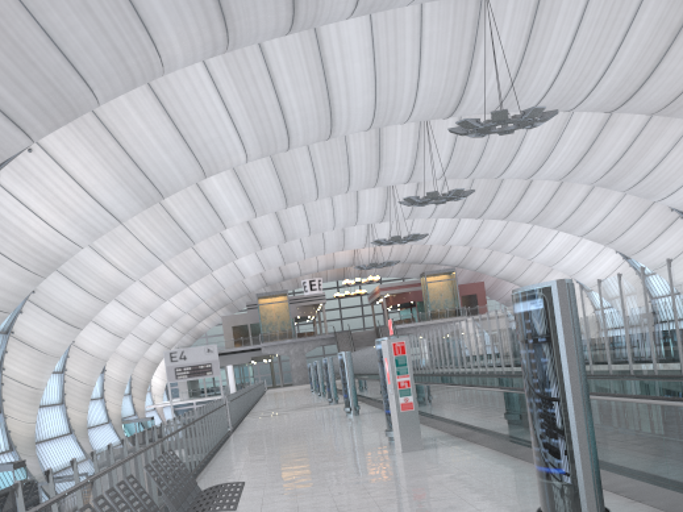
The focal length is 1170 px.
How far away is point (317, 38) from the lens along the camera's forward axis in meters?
44.2

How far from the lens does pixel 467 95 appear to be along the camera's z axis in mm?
49955

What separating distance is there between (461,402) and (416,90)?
30164 millimetres

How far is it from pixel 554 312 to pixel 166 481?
403cm

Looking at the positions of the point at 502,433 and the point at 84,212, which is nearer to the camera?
the point at 502,433

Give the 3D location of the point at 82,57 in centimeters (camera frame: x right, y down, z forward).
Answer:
(-657, -501, 3019)

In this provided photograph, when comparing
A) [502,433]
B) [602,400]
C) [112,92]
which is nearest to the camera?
[602,400]

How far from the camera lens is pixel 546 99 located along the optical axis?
51511 mm

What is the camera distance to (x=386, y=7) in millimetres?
35561

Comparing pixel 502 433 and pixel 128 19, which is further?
pixel 128 19

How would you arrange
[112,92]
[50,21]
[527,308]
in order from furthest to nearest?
[112,92] → [50,21] → [527,308]

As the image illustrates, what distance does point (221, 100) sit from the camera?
150 ft

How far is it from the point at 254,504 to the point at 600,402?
465cm

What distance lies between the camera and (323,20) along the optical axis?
34.9m

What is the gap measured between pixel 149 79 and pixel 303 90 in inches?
498

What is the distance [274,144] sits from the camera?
50.5m

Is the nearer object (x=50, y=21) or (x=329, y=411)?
(x=50, y=21)

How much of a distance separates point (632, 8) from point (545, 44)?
354 cm

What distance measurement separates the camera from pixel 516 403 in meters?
15.2

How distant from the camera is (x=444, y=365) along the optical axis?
3233 centimetres

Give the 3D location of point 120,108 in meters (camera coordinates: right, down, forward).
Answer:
(-8.20, -5.43, 43.98)

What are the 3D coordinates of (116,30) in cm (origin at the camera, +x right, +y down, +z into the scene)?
(-564, -561, 2990)

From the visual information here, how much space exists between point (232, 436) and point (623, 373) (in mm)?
17449
